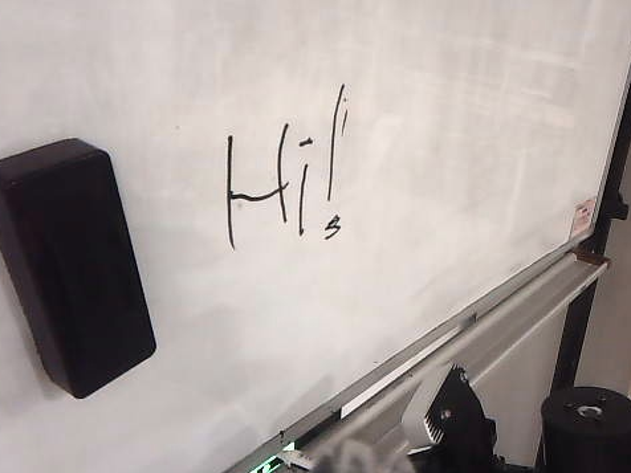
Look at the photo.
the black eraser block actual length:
12.7 cm.
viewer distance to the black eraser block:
27.9 cm.
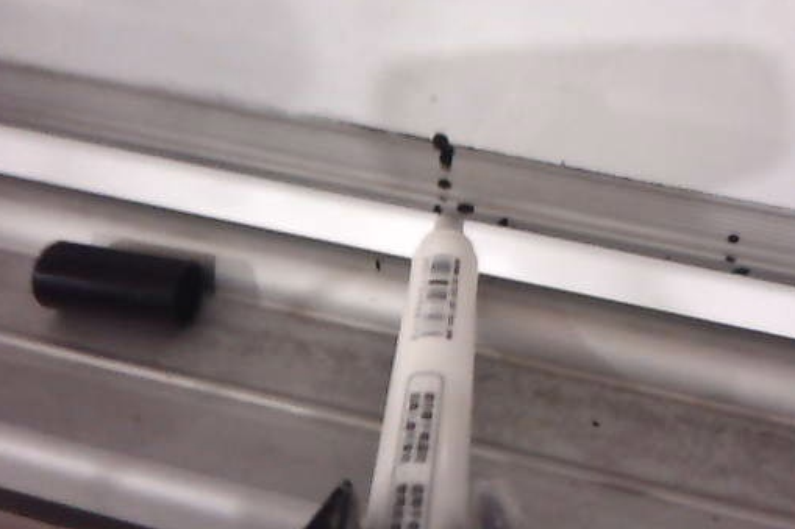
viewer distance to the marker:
12.1 cm.
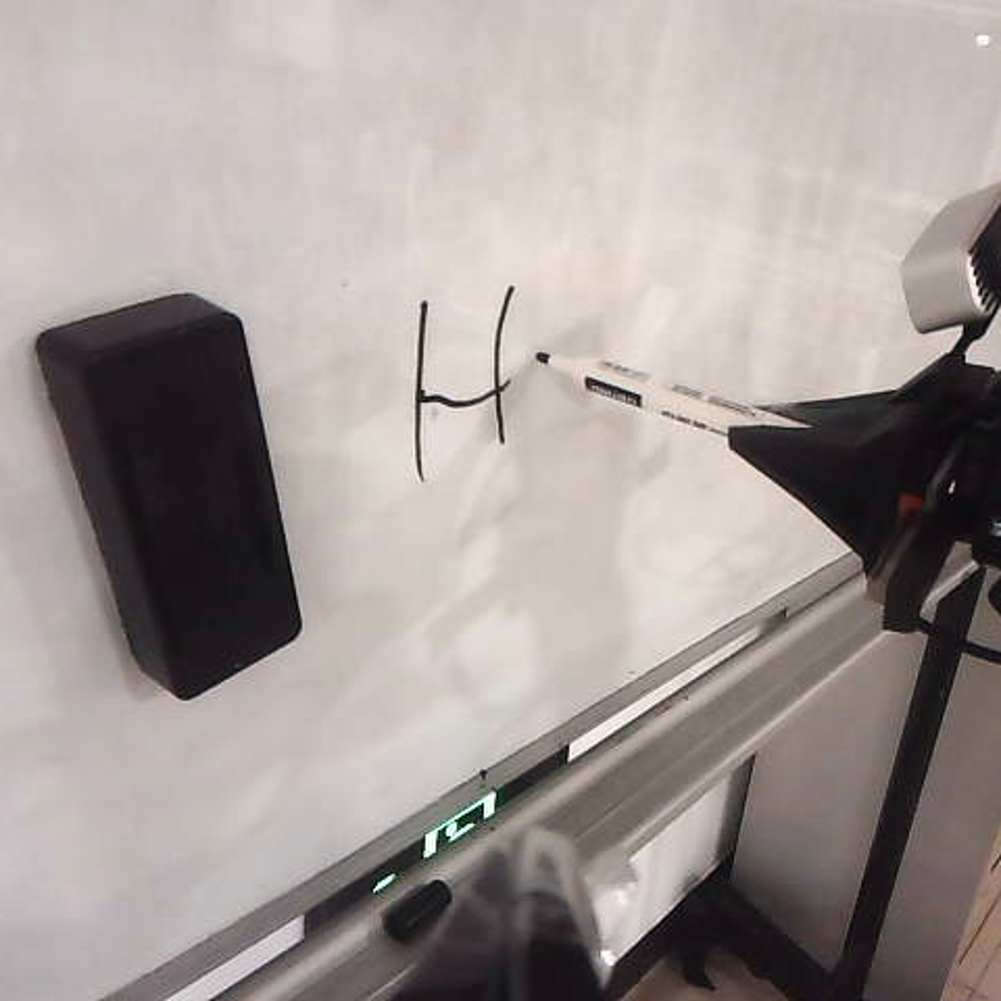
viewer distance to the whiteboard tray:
65.9 cm.
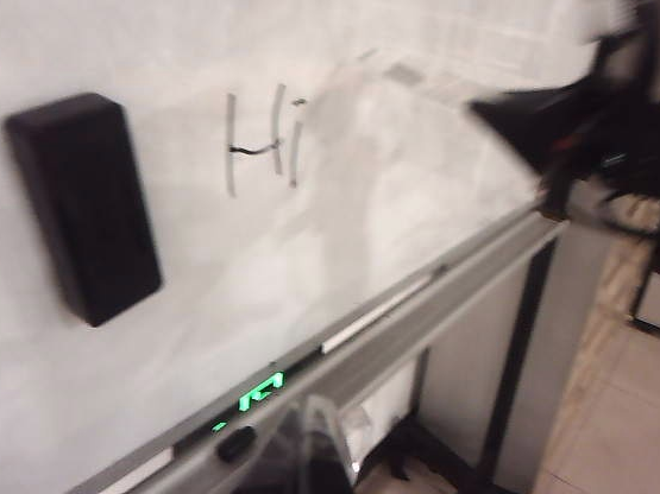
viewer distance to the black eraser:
27.6 cm.
